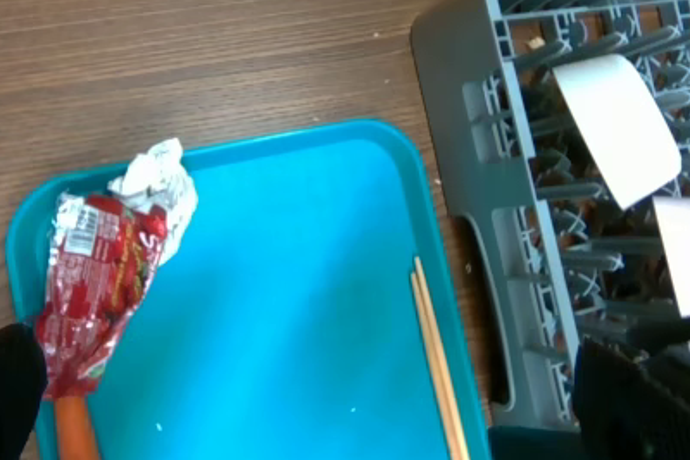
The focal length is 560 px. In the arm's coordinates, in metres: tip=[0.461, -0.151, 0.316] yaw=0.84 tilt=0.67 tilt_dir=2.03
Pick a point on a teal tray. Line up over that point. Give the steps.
Teal tray: pixel (268, 374)
Spot straight below the gripper: (179, 274)
Gap right in the picture ≈ 0.066 m
Gap up in the picture ≈ -0.071 m
Picture right, in the arm's axes = (cos(yaw), sin(yaw)) = (cos(0.84), sin(0.84)) = (0.667, 0.745)
Picture up, in the arm's axes = (-sin(yaw), cos(yaw)) = (-0.745, 0.667)
Move = gap right × picture right + gap up × picture up = 0.066 × (0.667, 0.745) + (-0.071) × (-0.745, 0.667) = (0.097, 0.002) m
Target = tip + move = (0.461, -0.151) + (0.097, 0.002) = (0.558, -0.149) m
Distance to move = √(0.097² + 0.002²) = 0.097 m
Lined up before moving (within 0.02 m)? 0.097 ≥ 0.02, so no
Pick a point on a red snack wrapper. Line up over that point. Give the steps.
Red snack wrapper: pixel (107, 242)
Spot straight below the gripper: (179, 274)
Gap right in the picture ≈ -0.048 m
Gap up in the picture ≈ 0.022 m
Picture right, in the arm's axes = (cos(yaw), sin(yaw)) = (cos(0.84), sin(0.84)) = (0.667, 0.745)
Picture up, in the arm's axes = (-sin(yaw), cos(yaw)) = (-0.745, 0.667)
Move = gap right × picture right + gap up × picture up = -0.048 × (0.667, 0.745) + 0.022 × (-0.745, 0.667) = (-0.048, -0.021) m
Target = tip + move = (0.461, -0.151) + (-0.048, -0.021) = (0.413, -0.172) m
Distance to move = √((-0.048)² + (-0.021)²) = 0.052 m
Lined up before moving (within 0.02 m)? 0.052 ≥ 0.02, so no
